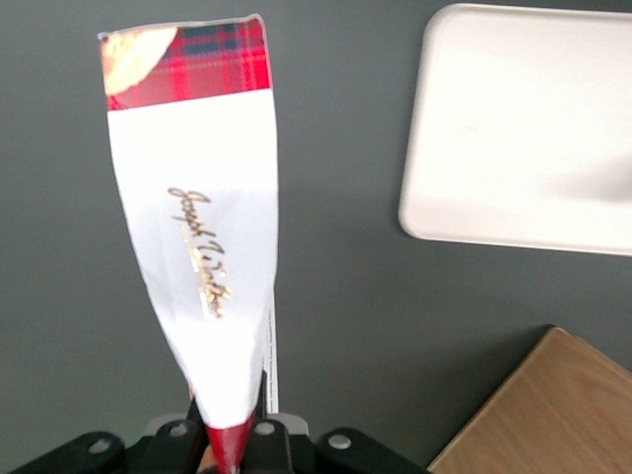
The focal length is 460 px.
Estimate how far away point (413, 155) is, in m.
0.539
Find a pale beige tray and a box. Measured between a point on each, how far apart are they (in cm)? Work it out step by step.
Pale beige tray: at (523, 130), depth: about 52.5 cm
Box: at (196, 212), depth: about 11.6 cm
Offset across the image: about 34.3 cm
Depth offset = 52.5 - 11.6 = 40.9 cm
Distance = sqrt(offset across the image^2 + depth offset^2) = sqrt(34.3^2 + 40.9^2) = 53.4 cm
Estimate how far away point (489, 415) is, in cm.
60.9
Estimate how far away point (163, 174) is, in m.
0.115
